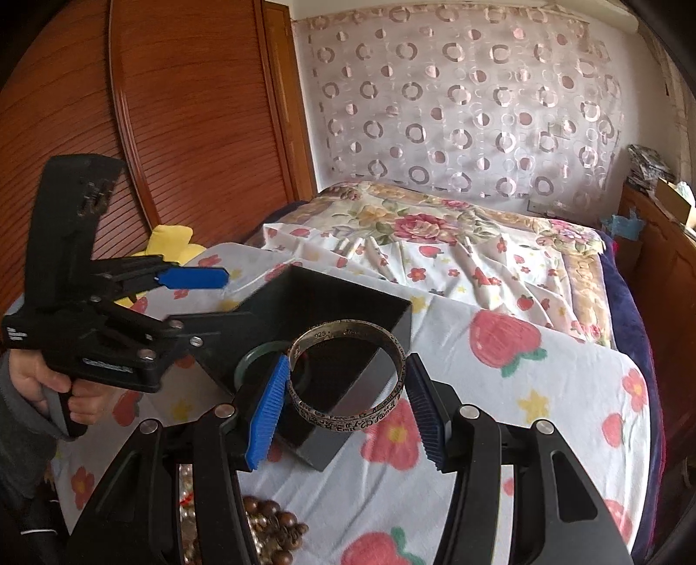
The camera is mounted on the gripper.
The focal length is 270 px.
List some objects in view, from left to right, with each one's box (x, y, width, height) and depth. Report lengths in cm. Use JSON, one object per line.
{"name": "black open box", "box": [236, 266, 175, 204], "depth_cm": 24.2}
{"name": "floral blanket", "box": [250, 182, 362, 164], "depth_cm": 68.5}

